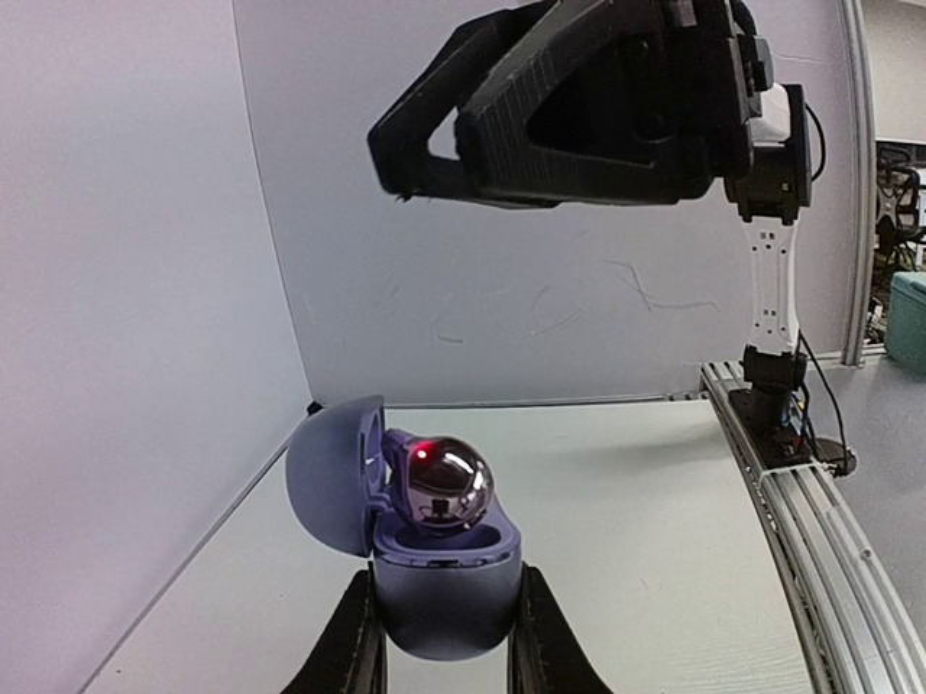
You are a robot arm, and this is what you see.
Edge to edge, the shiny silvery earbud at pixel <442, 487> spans 17 millimeters.
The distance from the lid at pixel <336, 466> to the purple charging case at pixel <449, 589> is 28 millimeters.
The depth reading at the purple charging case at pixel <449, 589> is 71 millimeters.
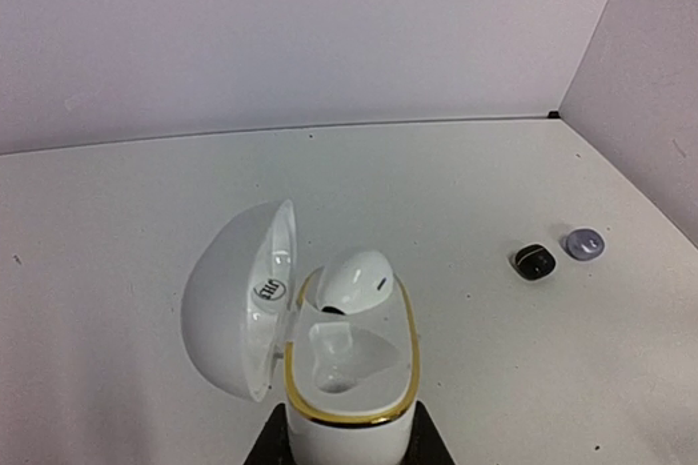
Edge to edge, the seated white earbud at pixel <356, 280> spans 15 millimeters.
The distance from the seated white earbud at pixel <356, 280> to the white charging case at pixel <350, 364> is 18 millimeters.
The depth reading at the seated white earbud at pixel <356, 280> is 86 millimeters.
